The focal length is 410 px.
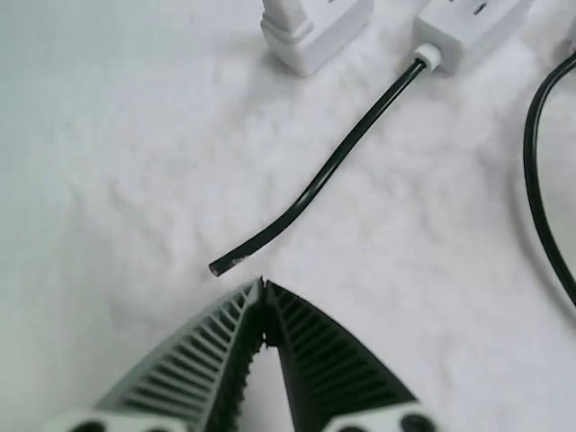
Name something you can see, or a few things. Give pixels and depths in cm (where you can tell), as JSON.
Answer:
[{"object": "black cord", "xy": [307, 197]}, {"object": "white socket block", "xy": [469, 28], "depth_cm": 14.9}]

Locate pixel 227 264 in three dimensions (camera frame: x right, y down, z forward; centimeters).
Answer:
(-1.7, 1.7, 13.1)

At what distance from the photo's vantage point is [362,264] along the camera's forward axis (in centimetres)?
14.2

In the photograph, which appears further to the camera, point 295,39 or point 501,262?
point 295,39

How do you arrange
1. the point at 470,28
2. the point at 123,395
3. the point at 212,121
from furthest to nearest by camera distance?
1. the point at 212,121
2. the point at 470,28
3. the point at 123,395

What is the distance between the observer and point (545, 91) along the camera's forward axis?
140 millimetres

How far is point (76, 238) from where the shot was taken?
0.560ft

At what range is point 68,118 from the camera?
0.190 m

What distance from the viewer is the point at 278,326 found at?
108 millimetres

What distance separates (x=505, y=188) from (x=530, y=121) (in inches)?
0.92

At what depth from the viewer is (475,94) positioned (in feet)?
0.493

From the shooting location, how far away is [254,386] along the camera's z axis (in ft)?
0.453

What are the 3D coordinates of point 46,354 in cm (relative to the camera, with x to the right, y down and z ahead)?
(-9.0, 5.5, 15.9)

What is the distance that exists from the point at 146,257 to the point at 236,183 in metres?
0.046

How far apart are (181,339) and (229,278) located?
0.054 m

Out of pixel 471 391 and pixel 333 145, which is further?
pixel 333 145

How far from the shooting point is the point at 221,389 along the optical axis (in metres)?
0.087
